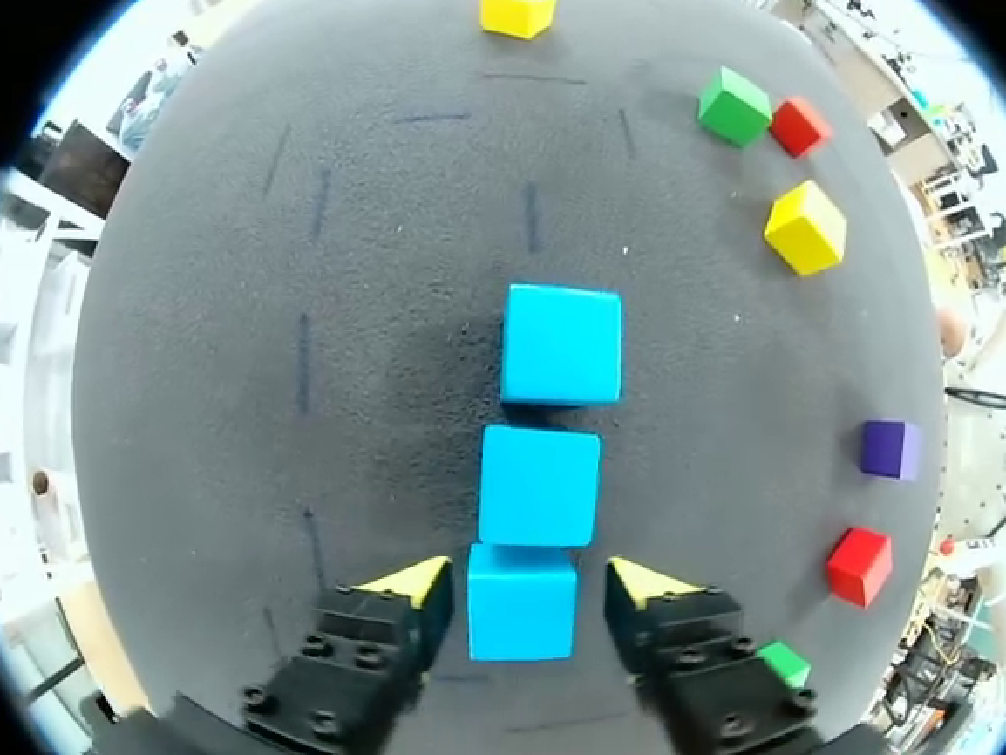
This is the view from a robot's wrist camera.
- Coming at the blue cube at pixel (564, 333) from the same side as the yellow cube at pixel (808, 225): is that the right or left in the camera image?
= right
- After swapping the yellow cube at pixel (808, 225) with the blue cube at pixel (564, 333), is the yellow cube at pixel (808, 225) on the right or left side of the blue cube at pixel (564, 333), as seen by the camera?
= left
